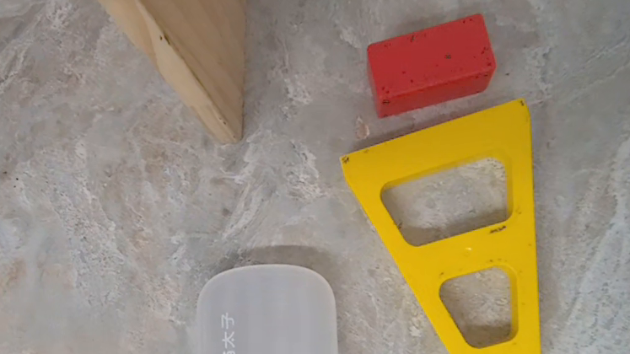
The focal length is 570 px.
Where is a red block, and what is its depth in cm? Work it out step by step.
Pixel: (438, 65)
Opposite edges: (372, 82), (492, 49)
Size in pixels = √((492 − 372)² + (82 − 49)²) = 124 px
Real size ≈ 6.0 cm
Depth = focal length × real size ÷ size in pixels = 570 × 6.0 ÷ 124 = 27.6 cm
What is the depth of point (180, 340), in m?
0.32
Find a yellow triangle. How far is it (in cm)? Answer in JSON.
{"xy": [494, 131], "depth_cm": 29.0}
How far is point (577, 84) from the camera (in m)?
0.30
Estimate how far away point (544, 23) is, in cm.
30.6
